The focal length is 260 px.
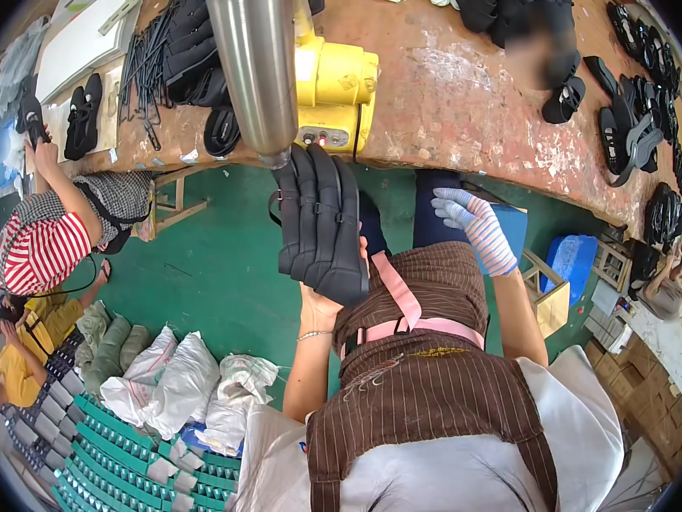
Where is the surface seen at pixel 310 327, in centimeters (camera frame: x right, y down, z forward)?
(-4.7, 11.3, 40.3)

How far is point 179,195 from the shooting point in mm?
991

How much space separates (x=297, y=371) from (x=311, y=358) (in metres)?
0.032

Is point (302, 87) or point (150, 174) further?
point (150, 174)

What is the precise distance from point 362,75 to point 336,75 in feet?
0.126

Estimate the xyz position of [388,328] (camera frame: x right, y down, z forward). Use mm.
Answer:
(76, 116, 405)

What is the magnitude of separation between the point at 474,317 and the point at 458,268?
124 millimetres

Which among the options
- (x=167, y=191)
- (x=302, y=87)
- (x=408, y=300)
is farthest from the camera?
(x=167, y=191)

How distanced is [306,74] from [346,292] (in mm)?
312

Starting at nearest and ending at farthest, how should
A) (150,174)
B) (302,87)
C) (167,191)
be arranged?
(302,87)
(150,174)
(167,191)

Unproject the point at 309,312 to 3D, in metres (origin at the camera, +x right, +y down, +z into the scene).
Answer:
(-0.049, 0.088, 0.403)

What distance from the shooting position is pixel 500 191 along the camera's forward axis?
47.75 inches

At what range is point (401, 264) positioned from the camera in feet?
1.806

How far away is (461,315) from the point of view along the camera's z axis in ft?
1.336

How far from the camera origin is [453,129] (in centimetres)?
50.6

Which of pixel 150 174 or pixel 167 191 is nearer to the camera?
pixel 150 174

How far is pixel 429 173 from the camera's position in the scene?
771 mm

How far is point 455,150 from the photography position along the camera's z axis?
52.9 centimetres

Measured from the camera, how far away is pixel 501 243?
30.7 cm

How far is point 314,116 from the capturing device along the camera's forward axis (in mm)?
438

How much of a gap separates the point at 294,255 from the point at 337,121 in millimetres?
281

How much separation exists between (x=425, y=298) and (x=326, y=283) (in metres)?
0.185

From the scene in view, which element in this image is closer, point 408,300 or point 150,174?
point 408,300
